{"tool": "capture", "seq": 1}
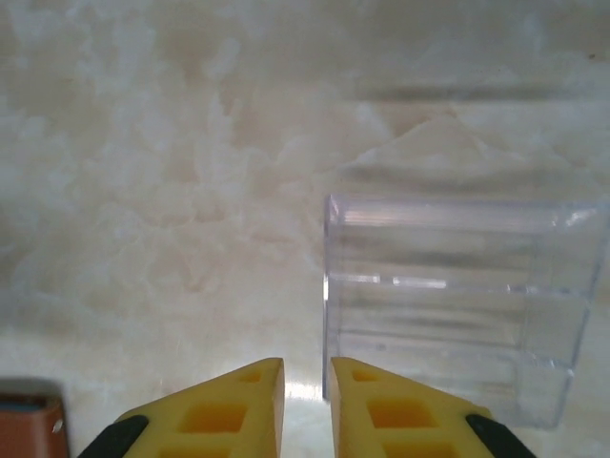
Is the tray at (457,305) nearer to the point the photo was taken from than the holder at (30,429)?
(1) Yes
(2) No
(1) Yes
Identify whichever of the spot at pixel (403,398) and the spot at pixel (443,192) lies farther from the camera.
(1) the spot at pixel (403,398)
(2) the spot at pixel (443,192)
(2) the spot at pixel (443,192)
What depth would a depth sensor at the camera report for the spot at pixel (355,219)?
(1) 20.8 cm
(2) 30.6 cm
(1) 20.8 cm
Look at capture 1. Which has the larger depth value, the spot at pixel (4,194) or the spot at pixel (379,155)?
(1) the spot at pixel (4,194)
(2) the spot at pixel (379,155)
(1) the spot at pixel (4,194)
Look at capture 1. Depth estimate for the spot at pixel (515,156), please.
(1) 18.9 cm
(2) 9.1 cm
(1) 18.9 cm
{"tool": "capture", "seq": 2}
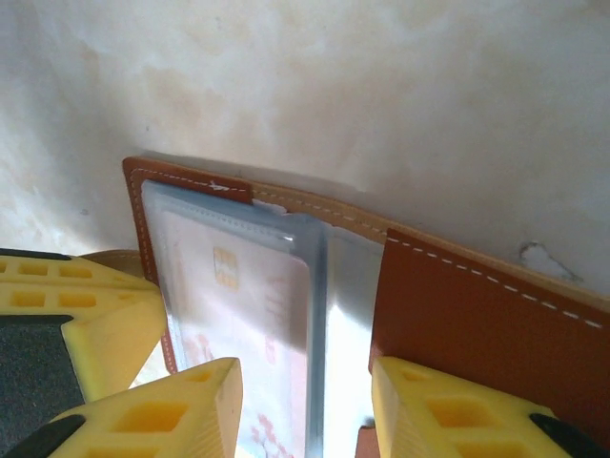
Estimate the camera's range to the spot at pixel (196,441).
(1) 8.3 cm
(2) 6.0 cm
(2) 6.0 cm
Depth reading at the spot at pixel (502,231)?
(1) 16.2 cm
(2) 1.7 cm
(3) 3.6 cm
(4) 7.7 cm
(4) 7.7 cm
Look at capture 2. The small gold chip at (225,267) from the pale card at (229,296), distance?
0.9 cm
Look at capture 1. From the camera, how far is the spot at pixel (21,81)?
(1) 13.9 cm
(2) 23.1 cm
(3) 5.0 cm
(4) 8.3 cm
(2) 23.1 cm
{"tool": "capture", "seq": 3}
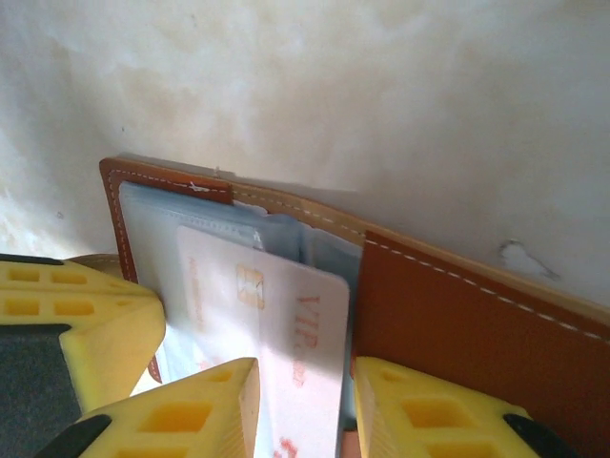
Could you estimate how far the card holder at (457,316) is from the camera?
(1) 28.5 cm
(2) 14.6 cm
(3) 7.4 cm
(3) 7.4 cm
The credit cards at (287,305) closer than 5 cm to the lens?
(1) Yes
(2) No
(2) No
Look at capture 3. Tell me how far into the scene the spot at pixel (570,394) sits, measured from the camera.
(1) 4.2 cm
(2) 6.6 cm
(2) 6.6 cm
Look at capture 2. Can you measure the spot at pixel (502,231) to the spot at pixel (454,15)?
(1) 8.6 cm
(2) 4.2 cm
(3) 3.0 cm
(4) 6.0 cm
(2) 4.2 cm
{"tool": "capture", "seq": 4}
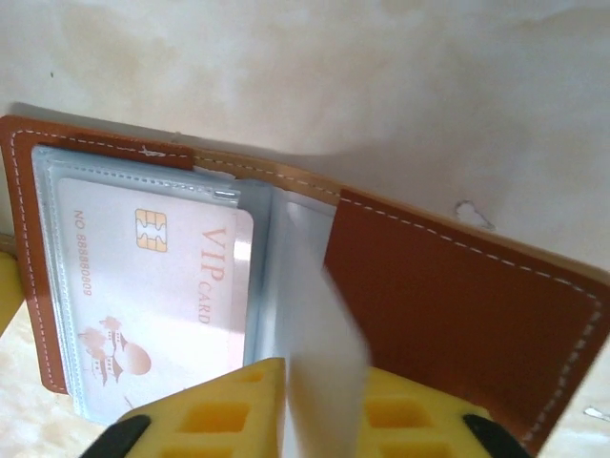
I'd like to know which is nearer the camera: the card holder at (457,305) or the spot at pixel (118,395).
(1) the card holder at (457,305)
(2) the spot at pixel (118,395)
(1) the card holder at (457,305)
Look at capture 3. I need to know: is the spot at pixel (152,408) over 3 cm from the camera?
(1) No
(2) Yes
(2) Yes
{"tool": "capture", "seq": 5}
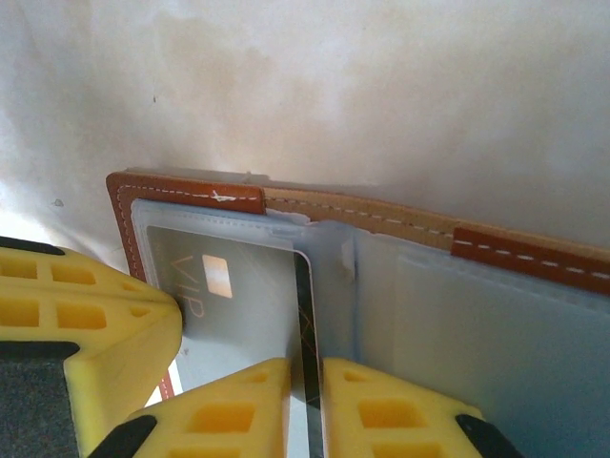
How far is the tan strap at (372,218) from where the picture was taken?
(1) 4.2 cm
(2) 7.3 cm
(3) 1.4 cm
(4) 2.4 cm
(2) 7.3 cm
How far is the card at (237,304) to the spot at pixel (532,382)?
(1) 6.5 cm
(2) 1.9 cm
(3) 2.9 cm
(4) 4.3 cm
(1) 6.5 cm
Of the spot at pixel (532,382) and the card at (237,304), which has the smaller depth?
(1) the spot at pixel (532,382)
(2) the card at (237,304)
(1) the spot at pixel (532,382)
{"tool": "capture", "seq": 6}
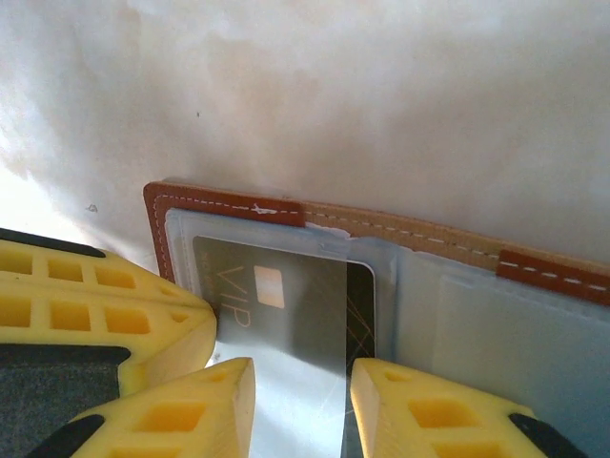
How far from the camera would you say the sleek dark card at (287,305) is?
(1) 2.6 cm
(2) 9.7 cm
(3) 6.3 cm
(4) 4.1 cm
(2) 9.7 cm
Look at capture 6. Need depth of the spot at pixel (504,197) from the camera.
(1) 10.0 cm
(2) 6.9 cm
(2) 6.9 cm
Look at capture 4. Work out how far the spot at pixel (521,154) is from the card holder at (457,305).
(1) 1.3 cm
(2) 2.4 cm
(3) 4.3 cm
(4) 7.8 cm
(3) 4.3 cm
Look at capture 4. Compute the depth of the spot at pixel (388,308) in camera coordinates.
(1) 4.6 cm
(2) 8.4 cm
(2) 8.4 cm
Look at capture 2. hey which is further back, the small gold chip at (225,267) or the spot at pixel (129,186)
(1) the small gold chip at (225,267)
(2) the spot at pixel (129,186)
(2) the spot at pixel (129,186)
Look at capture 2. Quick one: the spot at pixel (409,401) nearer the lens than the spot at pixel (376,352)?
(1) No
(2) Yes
(2) Yes
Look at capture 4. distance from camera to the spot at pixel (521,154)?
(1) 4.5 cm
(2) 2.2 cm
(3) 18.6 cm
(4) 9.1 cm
(4) 9.1 cm
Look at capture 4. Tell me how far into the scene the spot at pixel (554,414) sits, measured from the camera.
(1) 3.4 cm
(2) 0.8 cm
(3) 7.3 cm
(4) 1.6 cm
(3) 7.3 cm
